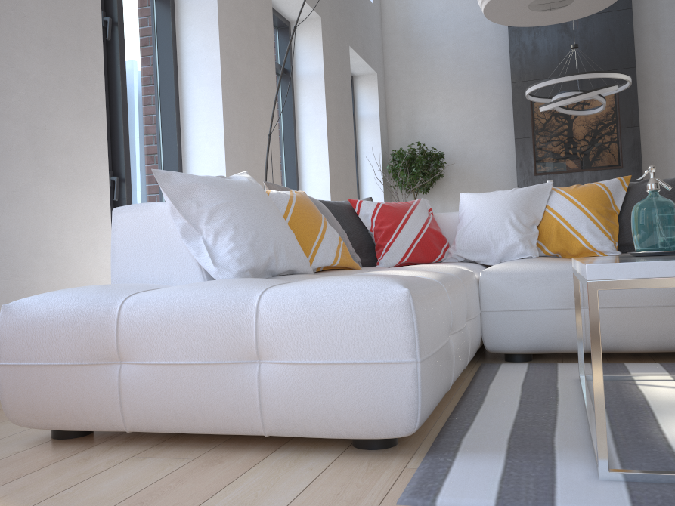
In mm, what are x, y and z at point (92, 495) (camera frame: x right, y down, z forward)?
(-529, 525, 1462)

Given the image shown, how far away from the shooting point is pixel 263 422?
1.70m

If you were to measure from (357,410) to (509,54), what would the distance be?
7.96 metres

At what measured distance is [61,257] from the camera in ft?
10.1

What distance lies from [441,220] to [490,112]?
5709mm

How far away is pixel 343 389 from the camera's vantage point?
161cm

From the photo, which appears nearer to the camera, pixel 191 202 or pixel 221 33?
pixel 191 202

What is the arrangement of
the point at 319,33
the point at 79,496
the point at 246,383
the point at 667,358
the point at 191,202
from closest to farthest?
the point at 79,496 → the point at 246,383 → the point at 191,202 → the point at 667,358 → the point at 319,33

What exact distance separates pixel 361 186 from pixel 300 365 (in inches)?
300

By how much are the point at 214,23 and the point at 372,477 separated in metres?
3.97

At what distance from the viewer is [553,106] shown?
6469mm

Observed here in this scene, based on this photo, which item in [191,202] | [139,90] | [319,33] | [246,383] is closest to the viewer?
[246,383]

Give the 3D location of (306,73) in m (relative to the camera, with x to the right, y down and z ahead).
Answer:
(-0.32, -1.86, 6.95)

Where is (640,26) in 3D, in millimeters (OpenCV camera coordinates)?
(3868, -2889, 8480)

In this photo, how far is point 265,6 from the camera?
5520mm

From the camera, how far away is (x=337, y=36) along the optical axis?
7.41m

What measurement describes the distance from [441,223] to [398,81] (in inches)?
239

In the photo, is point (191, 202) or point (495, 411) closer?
point (495, 411)

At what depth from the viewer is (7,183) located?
110 inches

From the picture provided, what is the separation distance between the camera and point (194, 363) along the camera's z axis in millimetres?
1739

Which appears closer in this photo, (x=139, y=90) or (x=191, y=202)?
(x=191, y=202)

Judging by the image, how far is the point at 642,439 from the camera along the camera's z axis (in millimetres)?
1603

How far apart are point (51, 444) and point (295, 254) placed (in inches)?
40.2
